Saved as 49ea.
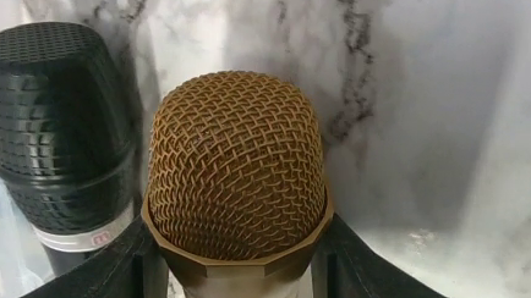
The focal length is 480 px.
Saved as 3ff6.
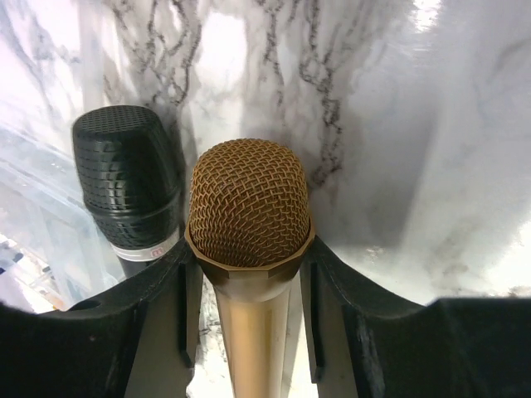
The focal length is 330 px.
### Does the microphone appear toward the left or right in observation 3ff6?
Left.

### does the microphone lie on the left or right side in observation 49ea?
Left.

